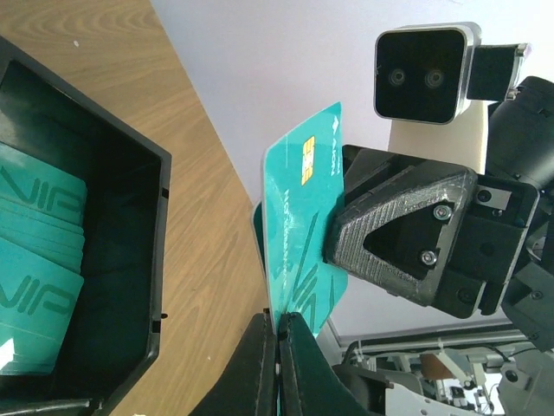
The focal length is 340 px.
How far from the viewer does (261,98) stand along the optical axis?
499mm

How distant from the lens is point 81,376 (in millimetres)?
204

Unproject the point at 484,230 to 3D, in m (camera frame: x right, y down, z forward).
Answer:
(0.096, 0.009, 0.155)

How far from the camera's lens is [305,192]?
0.099 m

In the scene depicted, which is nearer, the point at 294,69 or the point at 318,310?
the point at 318,310

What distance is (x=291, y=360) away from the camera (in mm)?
66

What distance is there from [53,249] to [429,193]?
22.8cm

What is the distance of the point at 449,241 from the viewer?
152mm

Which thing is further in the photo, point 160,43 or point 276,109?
point 276,109

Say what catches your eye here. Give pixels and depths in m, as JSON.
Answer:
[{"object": "card", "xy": [299, 225], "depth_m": 0.099}]

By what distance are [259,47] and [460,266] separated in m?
0.407

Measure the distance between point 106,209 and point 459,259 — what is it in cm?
23.2

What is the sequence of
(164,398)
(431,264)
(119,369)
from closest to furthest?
(431,264) → (119,369) → (164,398)

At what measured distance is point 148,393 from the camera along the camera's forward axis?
0.276 meters

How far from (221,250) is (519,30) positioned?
43.2 centimetres

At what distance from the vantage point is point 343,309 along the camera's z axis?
698mm

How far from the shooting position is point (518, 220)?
150 millimetres

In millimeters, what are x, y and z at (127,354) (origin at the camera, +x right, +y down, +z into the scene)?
(-86, 83, 195)
